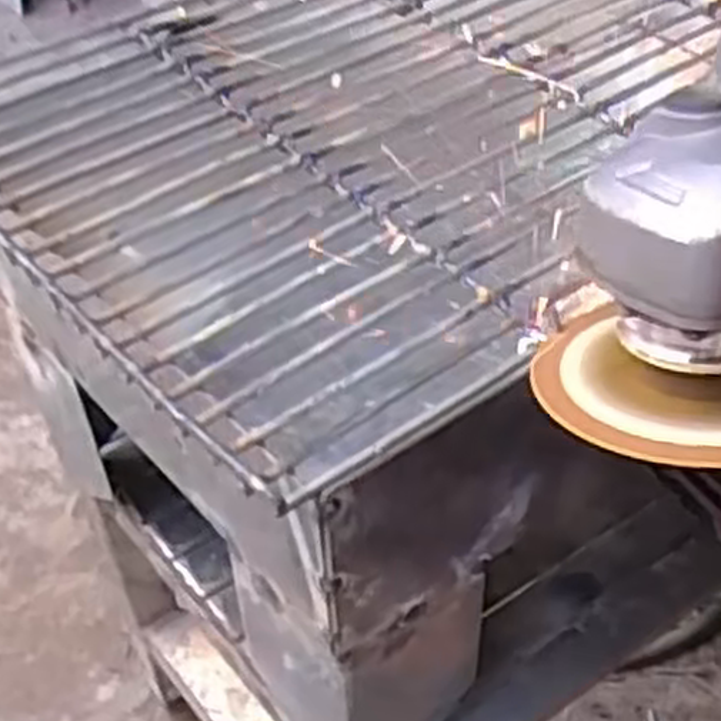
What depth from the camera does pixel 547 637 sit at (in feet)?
1.384

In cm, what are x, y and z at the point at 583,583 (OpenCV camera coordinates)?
(9.2, 9.2, 43.1)

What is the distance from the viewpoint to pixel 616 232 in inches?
9.24

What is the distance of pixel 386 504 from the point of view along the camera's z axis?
0.276m

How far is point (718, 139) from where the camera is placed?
232 mm

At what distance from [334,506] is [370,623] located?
56 mm

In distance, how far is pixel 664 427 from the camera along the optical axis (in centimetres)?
23.9

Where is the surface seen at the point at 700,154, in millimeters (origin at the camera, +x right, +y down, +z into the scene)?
(72, -43, 230)

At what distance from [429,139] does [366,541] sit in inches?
5.82

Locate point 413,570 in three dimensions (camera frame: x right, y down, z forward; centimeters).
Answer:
(1.5, 5.9, 30.1)

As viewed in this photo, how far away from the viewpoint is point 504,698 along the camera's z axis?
0.405m

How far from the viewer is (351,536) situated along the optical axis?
0.886 ft

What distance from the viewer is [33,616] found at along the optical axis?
36.54 inches

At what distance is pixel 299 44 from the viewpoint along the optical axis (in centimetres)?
41.4
